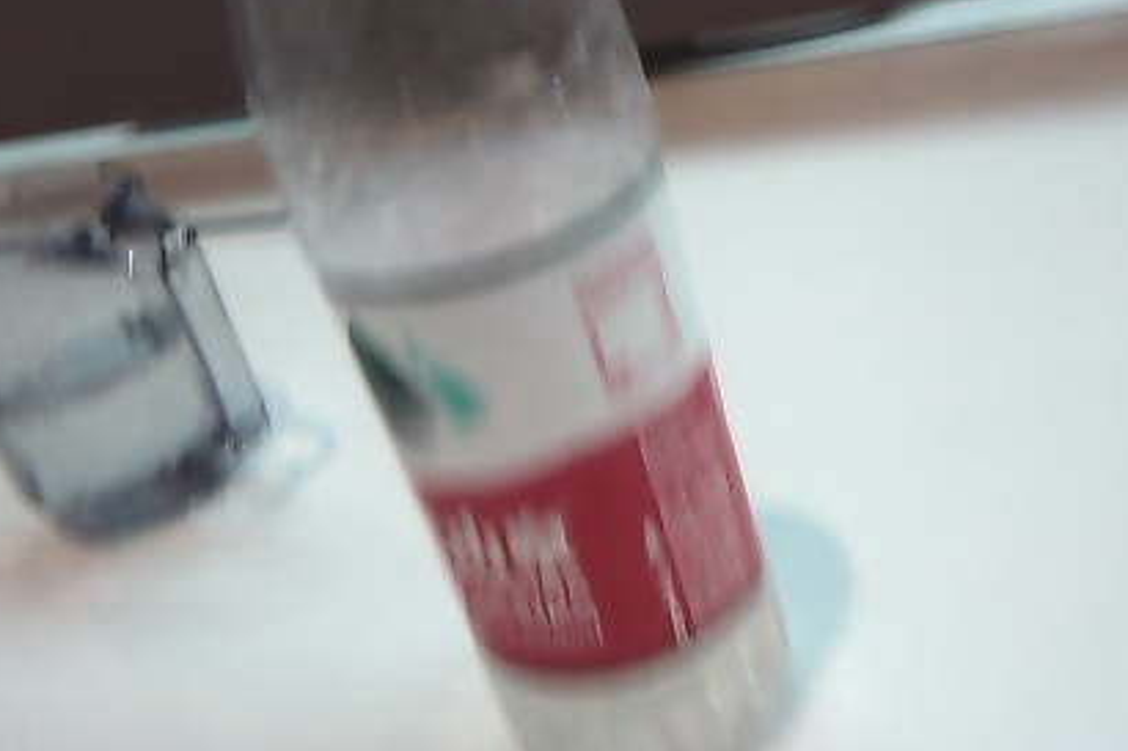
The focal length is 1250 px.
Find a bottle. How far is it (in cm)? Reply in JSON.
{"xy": [447, 83], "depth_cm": 18.4}
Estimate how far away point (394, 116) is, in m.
0.186
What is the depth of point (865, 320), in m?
0.396
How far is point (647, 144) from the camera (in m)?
0.207
